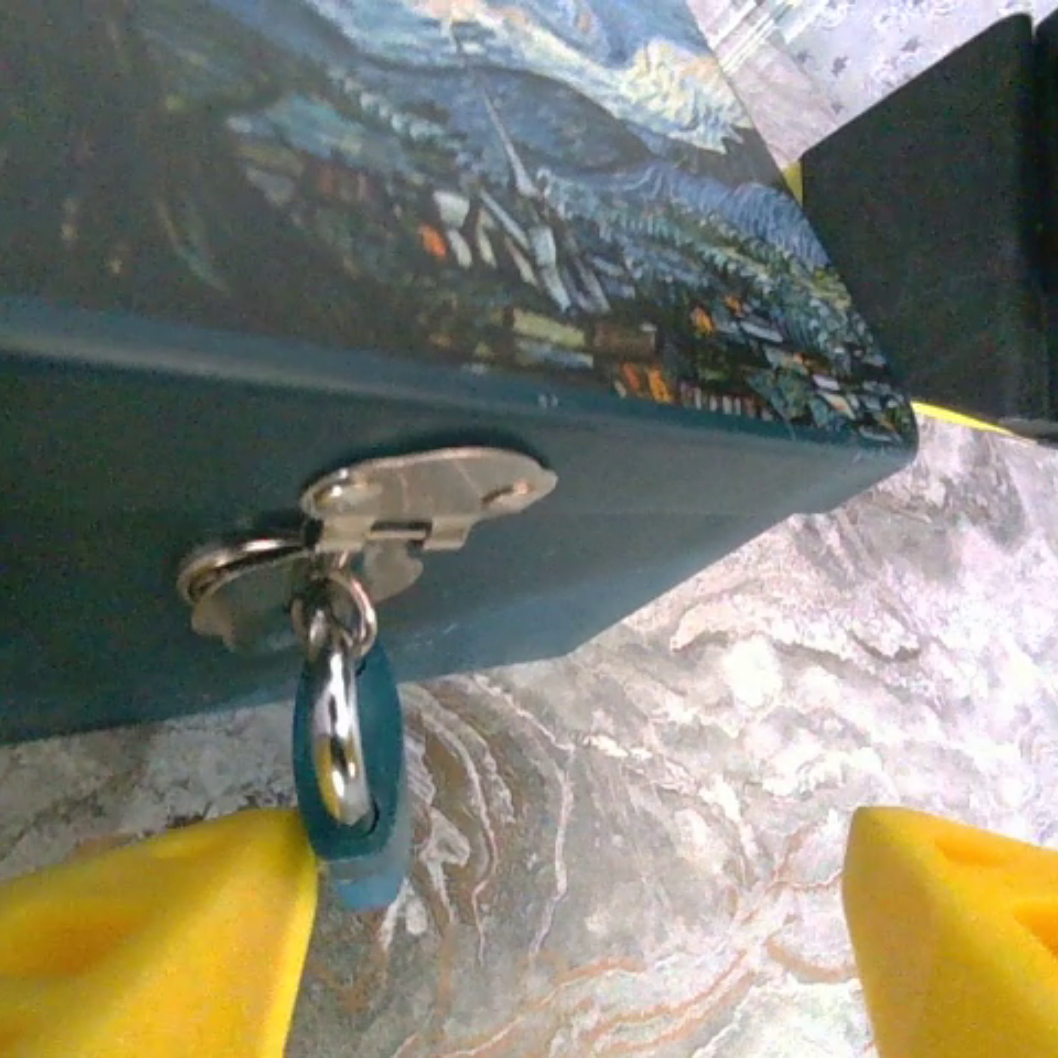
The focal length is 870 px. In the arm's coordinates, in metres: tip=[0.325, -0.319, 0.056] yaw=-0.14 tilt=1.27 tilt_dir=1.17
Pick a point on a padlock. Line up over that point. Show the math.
Padlock: at (349, 761)
Going straight down, the gripper lands at: (393, 937)
Error right in the picture ≈ -0.031 m
Error up in the picture ≈ -0.001 m
Picture right, in the arm's axes = (cos(yaw), sin(yaw)) = (cos(-0.14), sin(-0.14)) = (0.990, -0.140)
Picture up, in the arm's axes = (-sin(yaw), cos(yaw)) = (0.140, 0.990)
Move = error right · picture right + error up · picture up = -0.031 · (0.990, -0.140) + (-0.001) · (0.140, 0.990) = (-0.031, 0.003) m
Target = tip + move = (0.325, -0.319) + (-0.031, 0.003) = (0.294, -0.316) m
Distance to move = √((-0.031)² + 0.003²) = 0.031 m
Lined up to begin with (within 0.02 m)? 0.031 ≥ 0.02, so no
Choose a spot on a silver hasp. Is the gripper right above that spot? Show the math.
Silver hasp: at (415, 497)
Going straight down, the gripper lands at: (393, 937)
Error right in the picture ≈ -0.039 m (measured parallel to the ground, though from here the point appears right of the landing spot)
Error up in the picture ≈ 0.011 m
Picture right, in the arm's axes = (cos(yaw), sin(yaw)) = (cos(-0.14), sin(-0.14)) = (0.990, -0.140)
Picture up, in the arm's axes = (-sin(yaw), cos(yaw)) = (0.140, 0.990)
Move = error right · picture right + error up · picture up = -0.039 · (0.990, -0.140) + 0.011 · (0.140, 0.990) = (-0.037, 0.016) m
Target = tip + move = (0.325, -0.319) + (-0.037, 0.016) = (0.288, -0.303) m
Distance to move = √((-0.037)² + 0.016²) = 0.040 m
Lined up (within 0.02 m)? 0.040 ≥ 0.02, so no
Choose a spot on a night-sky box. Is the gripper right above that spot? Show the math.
Night-sky box: at (71, 441)
Going straight down, the gripper lands at: (393, 937)
Error right in the picture ≈ -0.061 m
Error up in the picture ≈ 0.001 m
Picture right, in the arm's axes = (cos(yaw), sin(yaw)) = (cos(-0.14), sin(-0.14)) = (0.990, -0.140)
Picture up, in the arm's axes = (-sin(yaw), cos(yaw)) = (0.140, 0.990)
Move = error right · picture right + error up · picture up = -0.061 · (0.990, -0.140) + 0.001 · (0.140, 0.990) = (-0.060, 0.010) m
Target = tip + move = (0.325, -0.319) + (-0.060, 0.010) = (0.265, -0.309) m
Distance to move = √((-0.060)² + 0.010²) = 0.061 m
Lined up (within 0.02 m)? 0.061 ≥ 0.02, so no
